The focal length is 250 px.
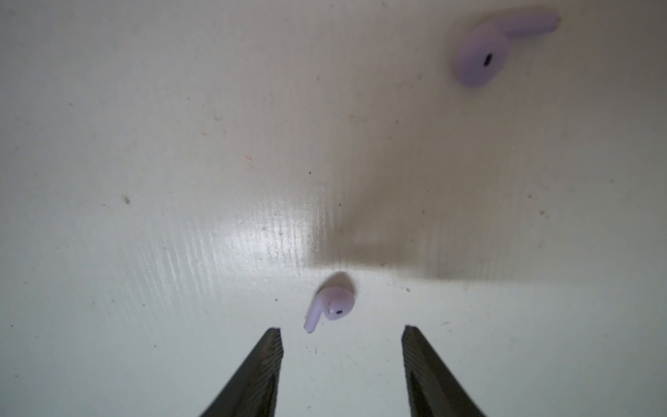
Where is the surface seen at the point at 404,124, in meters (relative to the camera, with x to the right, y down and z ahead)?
(0.028, -0.031, 0.095)

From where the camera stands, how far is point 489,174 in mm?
97

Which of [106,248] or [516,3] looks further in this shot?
[106,248]

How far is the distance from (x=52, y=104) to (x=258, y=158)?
8.9 cm

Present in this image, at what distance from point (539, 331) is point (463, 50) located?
0.127 m

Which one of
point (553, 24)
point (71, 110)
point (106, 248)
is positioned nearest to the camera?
point (553, 24)

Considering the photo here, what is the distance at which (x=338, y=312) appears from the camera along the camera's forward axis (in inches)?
4.62

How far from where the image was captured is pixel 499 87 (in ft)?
0.285

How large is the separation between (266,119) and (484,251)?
4.26 inches

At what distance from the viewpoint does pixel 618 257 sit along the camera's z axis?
102 millimetres

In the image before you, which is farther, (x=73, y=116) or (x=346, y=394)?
(x=346, y=394)

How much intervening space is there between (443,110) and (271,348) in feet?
0.327

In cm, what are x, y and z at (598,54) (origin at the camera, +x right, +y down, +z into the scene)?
(9.0, -4.9, 7.9)

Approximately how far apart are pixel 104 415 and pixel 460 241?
25.7 cm

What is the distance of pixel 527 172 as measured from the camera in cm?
9.5

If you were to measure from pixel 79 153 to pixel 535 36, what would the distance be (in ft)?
0.614

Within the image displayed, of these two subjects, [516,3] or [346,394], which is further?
[346,394]

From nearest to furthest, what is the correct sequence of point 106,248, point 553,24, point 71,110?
point 553,24 → point 71,110 → point 106,248

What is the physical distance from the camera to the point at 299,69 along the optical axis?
0.301ft

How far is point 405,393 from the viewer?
0.473 feet

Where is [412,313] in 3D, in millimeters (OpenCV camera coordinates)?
(40, 50, 126)

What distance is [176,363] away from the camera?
155 mm

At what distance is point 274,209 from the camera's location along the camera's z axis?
0.114 meters
